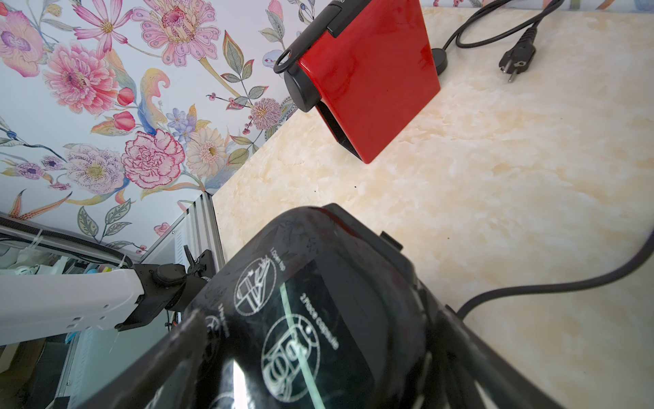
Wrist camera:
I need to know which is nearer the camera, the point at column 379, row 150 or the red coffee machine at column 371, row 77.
The red coffee machine at column 371, row 77

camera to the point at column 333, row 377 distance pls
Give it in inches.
2.7 inches

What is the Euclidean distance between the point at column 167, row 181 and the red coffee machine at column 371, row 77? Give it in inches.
23.6 inches

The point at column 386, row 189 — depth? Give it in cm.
36.7 centimetres

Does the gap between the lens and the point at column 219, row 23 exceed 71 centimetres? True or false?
False

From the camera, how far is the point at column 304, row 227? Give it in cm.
10.0 centimetres

